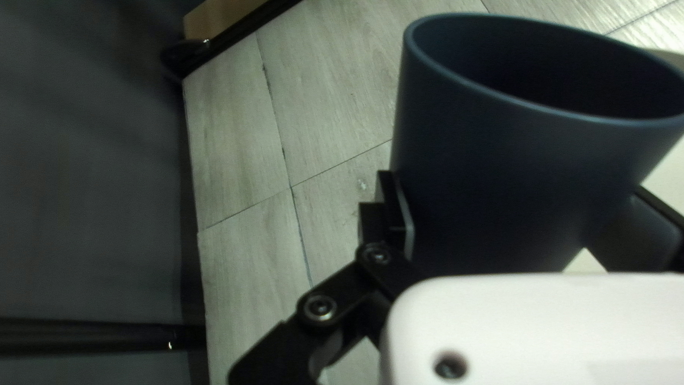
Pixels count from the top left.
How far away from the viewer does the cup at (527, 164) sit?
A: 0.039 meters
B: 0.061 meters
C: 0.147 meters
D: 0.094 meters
D
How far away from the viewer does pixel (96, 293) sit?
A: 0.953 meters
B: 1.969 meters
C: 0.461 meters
C
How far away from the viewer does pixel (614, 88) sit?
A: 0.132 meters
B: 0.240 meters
A
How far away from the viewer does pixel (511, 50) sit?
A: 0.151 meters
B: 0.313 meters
A
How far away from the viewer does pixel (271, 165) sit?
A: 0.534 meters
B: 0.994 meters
A
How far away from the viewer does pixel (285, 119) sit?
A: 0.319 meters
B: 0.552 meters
B
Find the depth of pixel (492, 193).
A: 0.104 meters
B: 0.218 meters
A
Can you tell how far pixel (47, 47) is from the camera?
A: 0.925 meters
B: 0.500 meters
B
